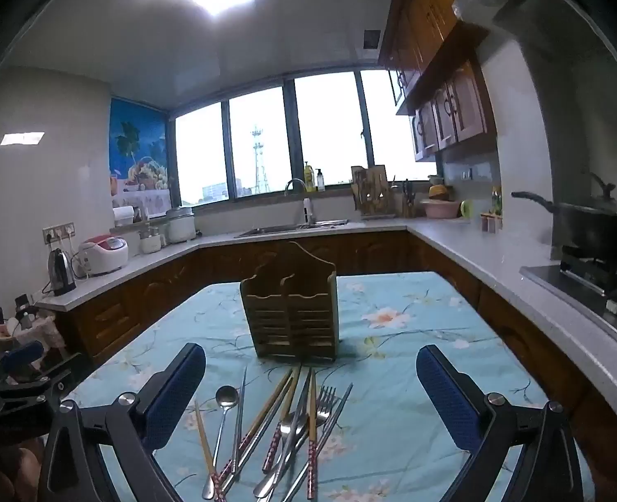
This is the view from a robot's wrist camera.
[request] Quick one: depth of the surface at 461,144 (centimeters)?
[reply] 109.3 centimeters, roughly.
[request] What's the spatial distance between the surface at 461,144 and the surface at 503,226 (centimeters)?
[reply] Roughly 54.4 centimeters.
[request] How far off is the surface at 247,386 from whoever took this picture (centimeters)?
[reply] Roughly 32.0 centimeters from the viewpoint.
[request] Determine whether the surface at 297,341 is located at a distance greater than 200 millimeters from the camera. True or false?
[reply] True
